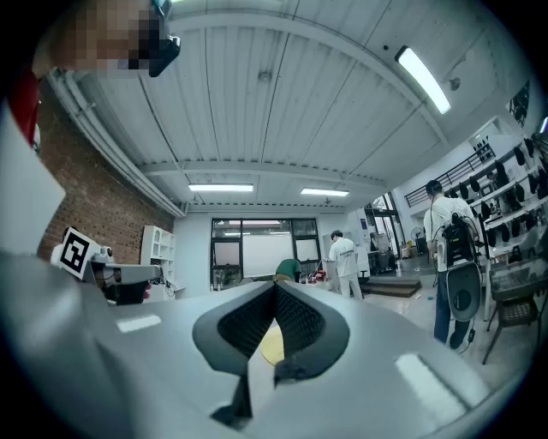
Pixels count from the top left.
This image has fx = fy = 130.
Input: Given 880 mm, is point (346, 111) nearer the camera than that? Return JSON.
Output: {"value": false}
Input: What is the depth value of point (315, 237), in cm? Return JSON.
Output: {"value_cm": 420.4}
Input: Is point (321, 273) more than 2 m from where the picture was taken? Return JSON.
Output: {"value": true}
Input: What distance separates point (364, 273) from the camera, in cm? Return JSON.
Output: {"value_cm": 313.2}
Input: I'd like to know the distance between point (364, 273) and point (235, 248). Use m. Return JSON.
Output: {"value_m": 3.868}
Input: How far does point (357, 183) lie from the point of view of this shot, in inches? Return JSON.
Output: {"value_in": 100.5}
